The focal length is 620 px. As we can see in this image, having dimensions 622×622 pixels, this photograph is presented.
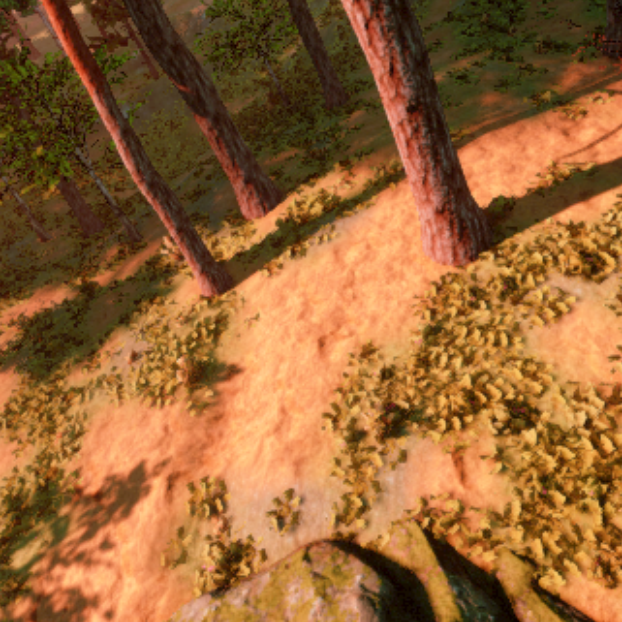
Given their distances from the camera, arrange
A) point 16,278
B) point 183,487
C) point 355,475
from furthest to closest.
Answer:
point 16,278
point 183,487
point 355,475

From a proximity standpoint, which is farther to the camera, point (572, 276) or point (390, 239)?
point (390, 239)

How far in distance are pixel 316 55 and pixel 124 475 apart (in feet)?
47.7

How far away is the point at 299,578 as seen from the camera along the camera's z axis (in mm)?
9882

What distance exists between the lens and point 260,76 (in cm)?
3164

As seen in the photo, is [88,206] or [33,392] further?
[88,206]

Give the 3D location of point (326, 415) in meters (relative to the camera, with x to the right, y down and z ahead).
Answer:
(0.32, 1.99, 12.62)

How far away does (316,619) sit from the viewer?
8884mm

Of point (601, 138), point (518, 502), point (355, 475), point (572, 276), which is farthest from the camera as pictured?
point (601, 138)

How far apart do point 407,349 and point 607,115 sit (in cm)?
868

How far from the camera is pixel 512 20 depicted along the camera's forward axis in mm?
20957

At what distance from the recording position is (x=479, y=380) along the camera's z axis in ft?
38.7

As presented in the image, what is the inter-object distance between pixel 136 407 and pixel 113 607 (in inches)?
176

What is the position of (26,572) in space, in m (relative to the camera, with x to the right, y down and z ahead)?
(-5.83, 5.25, 13.54)

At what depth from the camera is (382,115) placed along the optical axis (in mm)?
19240

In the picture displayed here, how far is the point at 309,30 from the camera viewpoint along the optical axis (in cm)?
1993

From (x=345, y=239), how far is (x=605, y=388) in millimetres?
7451

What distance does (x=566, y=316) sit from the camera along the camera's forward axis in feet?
39.0

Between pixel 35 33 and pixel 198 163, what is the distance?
39589 millimetres

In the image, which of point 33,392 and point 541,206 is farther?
point 33,392

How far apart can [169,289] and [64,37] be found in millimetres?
7763

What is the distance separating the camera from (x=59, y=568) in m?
13.2

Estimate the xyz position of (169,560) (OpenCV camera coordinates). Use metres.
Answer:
(-2.67, 4.63, 12.43)
